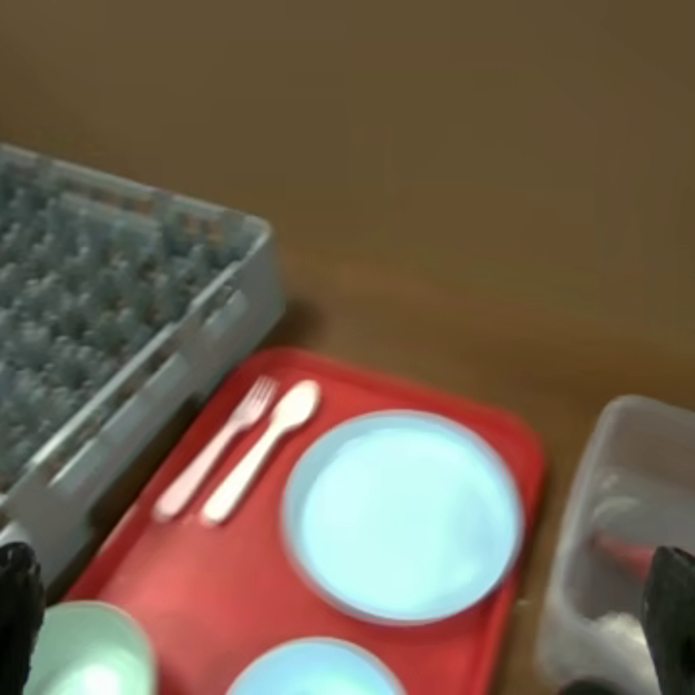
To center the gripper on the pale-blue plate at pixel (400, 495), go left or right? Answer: Right
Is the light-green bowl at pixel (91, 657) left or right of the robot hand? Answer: Left
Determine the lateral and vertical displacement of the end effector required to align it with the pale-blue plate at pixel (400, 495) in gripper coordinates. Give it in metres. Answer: 0.046 metres to the right, 0.258 metres down
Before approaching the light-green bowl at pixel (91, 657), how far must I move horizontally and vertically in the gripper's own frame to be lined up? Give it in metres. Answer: 0.177 metres to the left, 0.308 metres down
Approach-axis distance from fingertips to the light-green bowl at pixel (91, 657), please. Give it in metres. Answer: 0.233 metres
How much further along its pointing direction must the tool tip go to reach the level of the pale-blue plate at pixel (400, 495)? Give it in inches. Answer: 13.8 inches
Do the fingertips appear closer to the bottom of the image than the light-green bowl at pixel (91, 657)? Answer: No
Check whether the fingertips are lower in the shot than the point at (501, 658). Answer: No
